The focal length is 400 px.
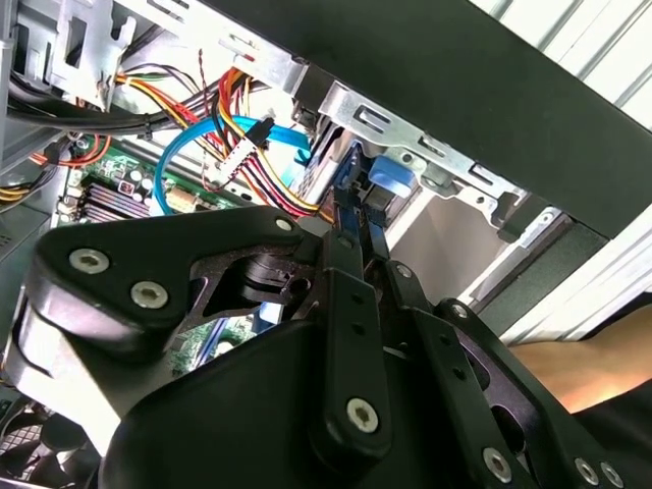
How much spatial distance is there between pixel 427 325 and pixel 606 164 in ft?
0.316

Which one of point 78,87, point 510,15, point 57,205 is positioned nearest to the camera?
point 78,87

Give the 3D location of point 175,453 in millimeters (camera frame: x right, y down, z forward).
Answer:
(-20, 29, 54)

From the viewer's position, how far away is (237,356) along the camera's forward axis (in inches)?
2.88

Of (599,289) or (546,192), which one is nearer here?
(546,192)

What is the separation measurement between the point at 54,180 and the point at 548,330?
500mm

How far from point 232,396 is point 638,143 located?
5.92 inches

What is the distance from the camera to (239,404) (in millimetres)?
64

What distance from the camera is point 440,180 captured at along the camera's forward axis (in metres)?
0.162

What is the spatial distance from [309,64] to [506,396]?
11.0cm

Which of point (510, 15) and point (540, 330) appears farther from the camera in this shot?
point (540, 330)

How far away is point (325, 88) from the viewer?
0.130 meters

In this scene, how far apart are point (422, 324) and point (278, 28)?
0.302 feet

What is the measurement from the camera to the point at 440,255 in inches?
9.92

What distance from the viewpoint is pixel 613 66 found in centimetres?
28.5

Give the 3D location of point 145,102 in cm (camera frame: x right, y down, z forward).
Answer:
(-13.2, -10.3, 29.4)

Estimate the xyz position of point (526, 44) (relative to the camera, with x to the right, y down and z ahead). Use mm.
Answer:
(60, -58, 118)

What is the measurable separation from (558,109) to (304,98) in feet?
0.270

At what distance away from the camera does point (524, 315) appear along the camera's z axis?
0.178 m

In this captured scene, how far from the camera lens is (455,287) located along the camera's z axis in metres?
0.203

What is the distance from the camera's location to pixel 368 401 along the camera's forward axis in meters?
0.067

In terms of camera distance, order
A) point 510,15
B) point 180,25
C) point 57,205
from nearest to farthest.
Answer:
point 180,25 → point 510,15 → point 57,205

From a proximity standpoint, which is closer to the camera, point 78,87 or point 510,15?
point 78,87
